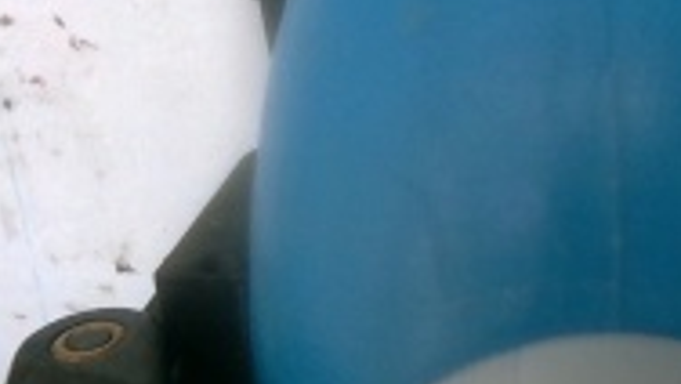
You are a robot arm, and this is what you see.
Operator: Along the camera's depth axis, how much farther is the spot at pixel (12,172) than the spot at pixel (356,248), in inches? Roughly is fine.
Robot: 10 inches
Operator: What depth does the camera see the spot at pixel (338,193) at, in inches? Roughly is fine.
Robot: 3 inches
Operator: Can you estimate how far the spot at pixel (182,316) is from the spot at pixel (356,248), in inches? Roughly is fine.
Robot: 1 inch
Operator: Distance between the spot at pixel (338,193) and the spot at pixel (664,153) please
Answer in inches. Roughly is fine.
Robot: 1 inch
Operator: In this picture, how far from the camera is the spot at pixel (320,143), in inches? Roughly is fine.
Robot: 3 inches
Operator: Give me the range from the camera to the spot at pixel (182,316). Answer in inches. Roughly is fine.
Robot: 3 inches
